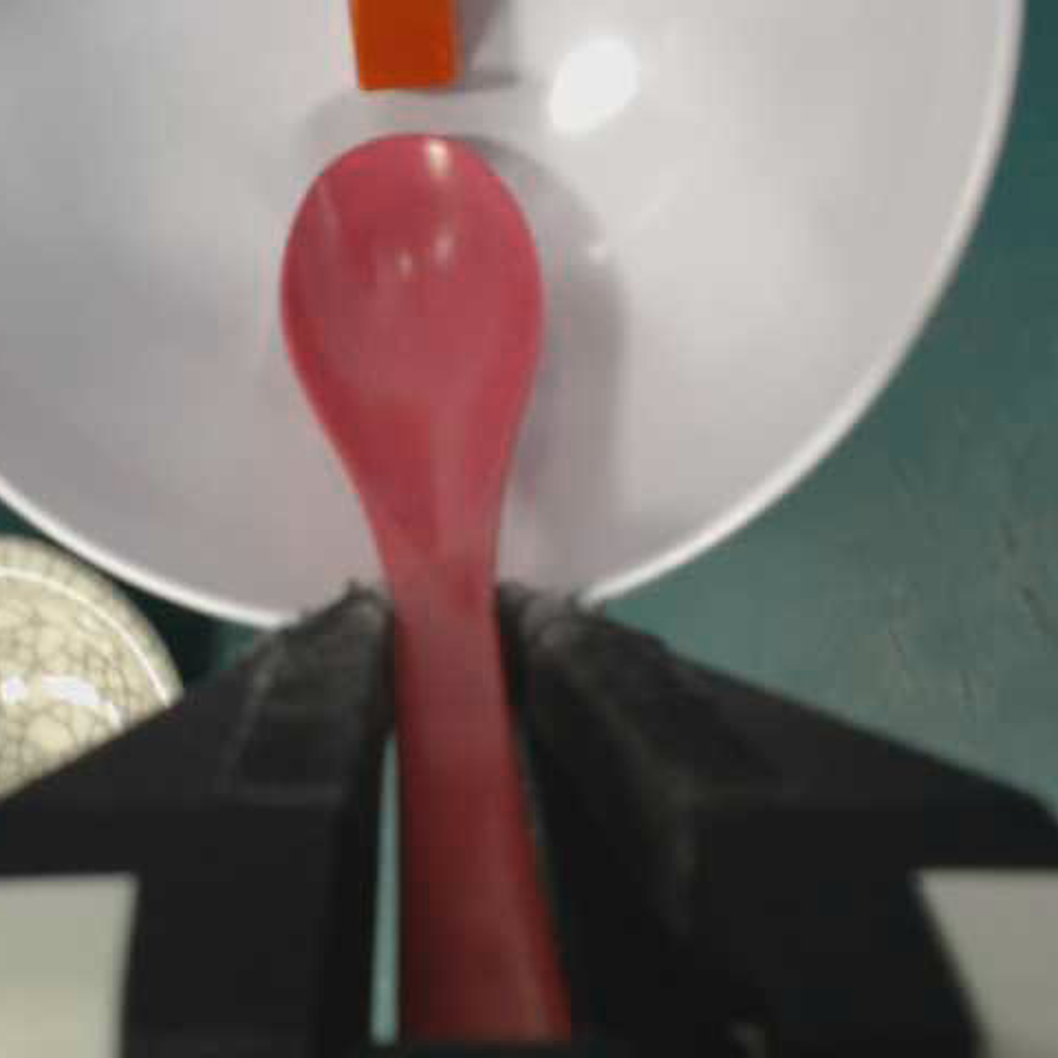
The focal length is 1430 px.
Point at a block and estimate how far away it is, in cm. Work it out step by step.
Pixel: (404, 40)
Edges: (353, 46), (461, 42)
Size in pixels = √((461 - 353)² + (46 - 42)²) = 108 px
Actual size ≈ 1.6 cm
Depth = focal length × actual size / size in pixels = 1430 × 1.6 / 108 = 21.2 cm
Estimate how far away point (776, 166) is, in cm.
19.9
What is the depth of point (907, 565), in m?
0.255
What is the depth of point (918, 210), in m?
0.176
